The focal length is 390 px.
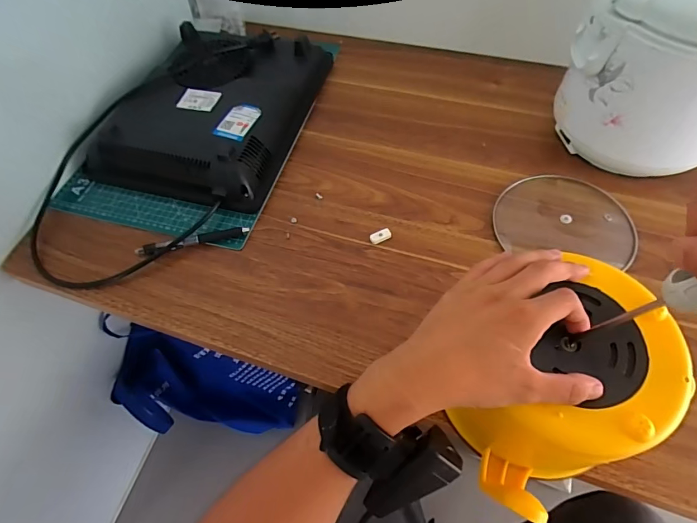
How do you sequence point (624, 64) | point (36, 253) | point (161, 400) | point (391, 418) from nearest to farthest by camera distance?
point (391, 418)
point (624, 64)
point (36, 253)
point (161, 400)

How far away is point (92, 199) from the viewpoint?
0.552 meters

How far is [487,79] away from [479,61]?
5.2cm

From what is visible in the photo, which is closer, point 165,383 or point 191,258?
point 191,258

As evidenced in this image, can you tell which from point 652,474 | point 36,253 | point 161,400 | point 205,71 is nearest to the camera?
point 652,474

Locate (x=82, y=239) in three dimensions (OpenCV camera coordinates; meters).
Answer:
(-0.351, -0.029, 0.517)

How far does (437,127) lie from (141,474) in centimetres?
111.8

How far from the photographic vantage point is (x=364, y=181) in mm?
537

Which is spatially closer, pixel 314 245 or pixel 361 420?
pixel 361 420

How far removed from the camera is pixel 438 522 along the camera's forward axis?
2.979 feet

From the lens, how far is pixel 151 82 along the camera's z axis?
59.1cm

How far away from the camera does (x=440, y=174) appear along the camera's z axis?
53.7 centimetres

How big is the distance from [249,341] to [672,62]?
51.4 cm

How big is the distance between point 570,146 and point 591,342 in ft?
1.144

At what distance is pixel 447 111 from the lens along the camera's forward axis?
59.5 cm

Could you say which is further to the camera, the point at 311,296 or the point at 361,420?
the point at 311,296

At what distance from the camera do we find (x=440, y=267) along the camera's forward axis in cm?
45.9

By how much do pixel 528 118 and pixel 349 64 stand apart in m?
0.315

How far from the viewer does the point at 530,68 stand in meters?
0.641

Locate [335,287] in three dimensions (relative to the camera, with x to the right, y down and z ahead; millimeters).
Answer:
(-15, 30, 454)

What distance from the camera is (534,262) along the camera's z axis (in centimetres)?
29.3

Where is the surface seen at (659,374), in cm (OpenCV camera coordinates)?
(21.7, 7.9, 27.3)

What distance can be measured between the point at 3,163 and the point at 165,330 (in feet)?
1.239
